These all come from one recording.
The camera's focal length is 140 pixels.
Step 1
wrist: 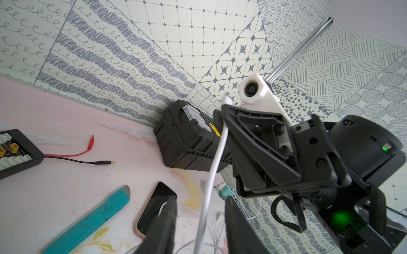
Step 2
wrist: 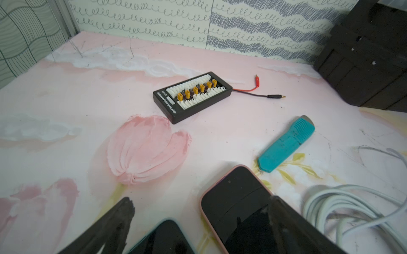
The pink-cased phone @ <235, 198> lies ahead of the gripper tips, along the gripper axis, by 4.5cm.
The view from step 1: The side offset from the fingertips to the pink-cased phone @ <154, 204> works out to 11.7cm to the left.
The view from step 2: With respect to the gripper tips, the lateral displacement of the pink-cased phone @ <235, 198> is 3.9cm to the right.
